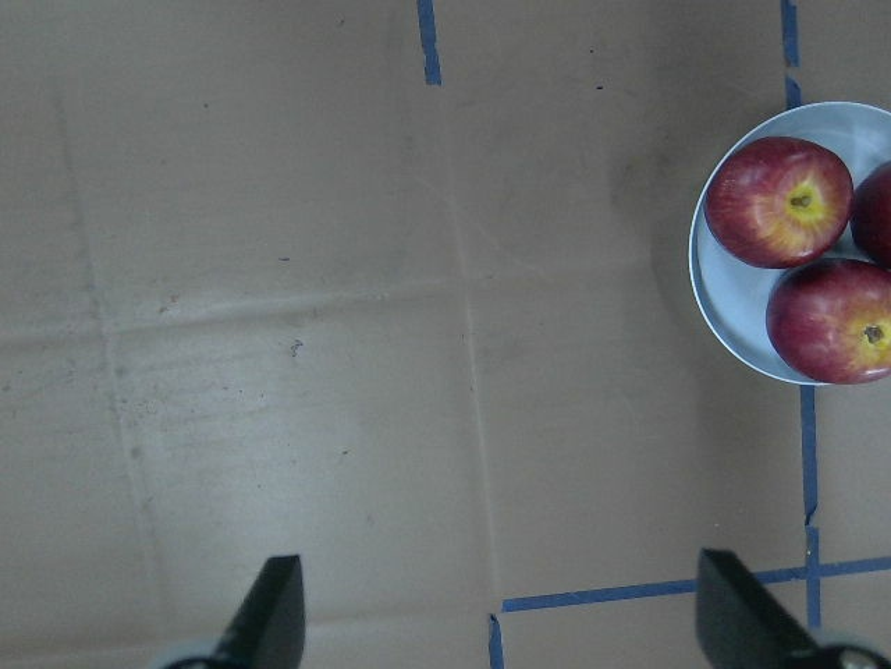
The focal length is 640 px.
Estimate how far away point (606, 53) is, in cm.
42.4
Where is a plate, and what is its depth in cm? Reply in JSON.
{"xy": [731, 289], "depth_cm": 43.8}
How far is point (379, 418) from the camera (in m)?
0.45
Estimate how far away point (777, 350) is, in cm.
42.1
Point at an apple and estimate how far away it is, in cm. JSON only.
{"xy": [777, 198], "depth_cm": 36.6}
